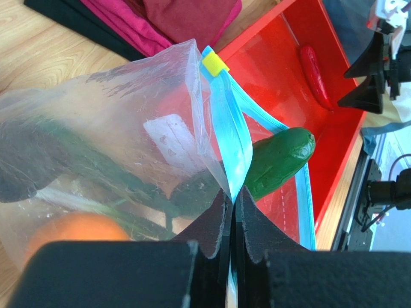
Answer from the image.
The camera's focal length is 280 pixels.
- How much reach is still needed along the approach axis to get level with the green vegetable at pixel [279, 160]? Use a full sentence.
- Ignoring sideways offset, the green vegetable at pixel [279, 160] is ahead of the fingertips along the gripper's pointing direction by 5.7 cm.
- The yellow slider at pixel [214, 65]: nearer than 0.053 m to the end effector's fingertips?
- no
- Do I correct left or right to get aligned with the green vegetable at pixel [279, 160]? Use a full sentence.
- The green vegetable at pixel [279, 160] lies to the gripper's right.
